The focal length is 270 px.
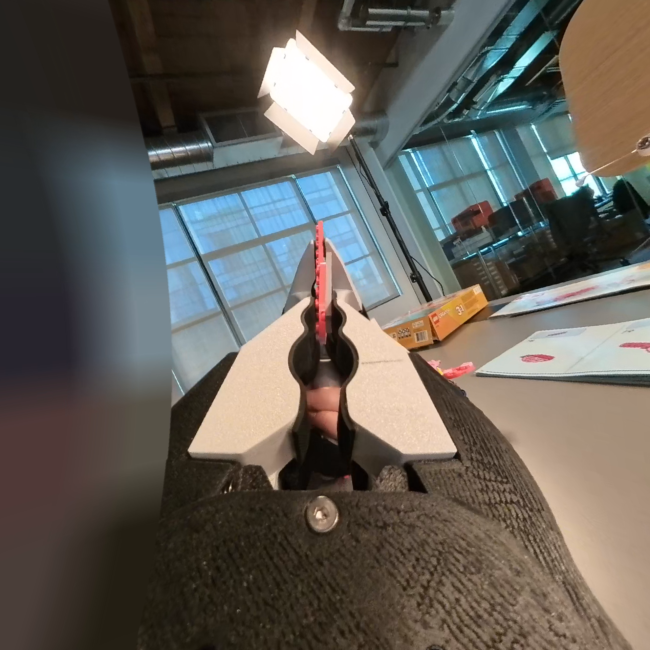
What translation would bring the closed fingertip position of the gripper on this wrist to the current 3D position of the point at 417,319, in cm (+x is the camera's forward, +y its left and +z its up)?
(42.2, -19.6, -0.2)

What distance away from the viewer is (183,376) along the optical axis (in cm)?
281.8

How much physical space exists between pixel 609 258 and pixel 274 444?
15.112 ft

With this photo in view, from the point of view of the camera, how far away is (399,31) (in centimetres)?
274.1

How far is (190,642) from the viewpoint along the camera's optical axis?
3.7 cm

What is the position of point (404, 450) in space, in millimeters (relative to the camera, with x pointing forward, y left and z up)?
(64, -19, -30)

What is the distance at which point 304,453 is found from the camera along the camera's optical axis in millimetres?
79

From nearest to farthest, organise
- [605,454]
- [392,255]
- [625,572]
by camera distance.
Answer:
[625,572]
[605,454]
[392,255]

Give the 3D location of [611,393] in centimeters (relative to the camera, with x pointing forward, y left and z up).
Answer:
(20.1, -21.1, -5.0)

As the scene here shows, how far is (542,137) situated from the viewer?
4989 millimetres

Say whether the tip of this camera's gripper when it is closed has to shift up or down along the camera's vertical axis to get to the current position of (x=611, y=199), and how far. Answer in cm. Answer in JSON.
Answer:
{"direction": "up", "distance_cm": 187.9}

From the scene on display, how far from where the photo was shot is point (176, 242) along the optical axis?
3029 millimetres

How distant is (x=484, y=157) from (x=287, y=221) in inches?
161.29

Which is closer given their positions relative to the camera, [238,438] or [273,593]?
[273,593]

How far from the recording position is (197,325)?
2.956 meters

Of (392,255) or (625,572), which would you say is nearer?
(625,572)

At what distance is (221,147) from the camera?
2.393 m

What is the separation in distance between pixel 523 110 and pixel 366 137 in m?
3.690

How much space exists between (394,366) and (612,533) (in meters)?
0.133

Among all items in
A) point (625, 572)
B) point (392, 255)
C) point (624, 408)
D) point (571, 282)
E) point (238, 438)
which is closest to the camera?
point (238, 438)

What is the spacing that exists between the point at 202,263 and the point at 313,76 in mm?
2522

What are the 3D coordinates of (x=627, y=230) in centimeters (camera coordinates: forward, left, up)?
(361.8, -400.9, 125.1)

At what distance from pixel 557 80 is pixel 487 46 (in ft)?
8.876

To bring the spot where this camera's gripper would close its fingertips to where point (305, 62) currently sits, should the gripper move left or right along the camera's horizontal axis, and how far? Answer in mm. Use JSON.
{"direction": "left", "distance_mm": 64}

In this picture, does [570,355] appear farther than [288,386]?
Yes

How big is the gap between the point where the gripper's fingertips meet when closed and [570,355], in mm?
278

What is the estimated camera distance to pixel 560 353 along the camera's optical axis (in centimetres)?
28.8
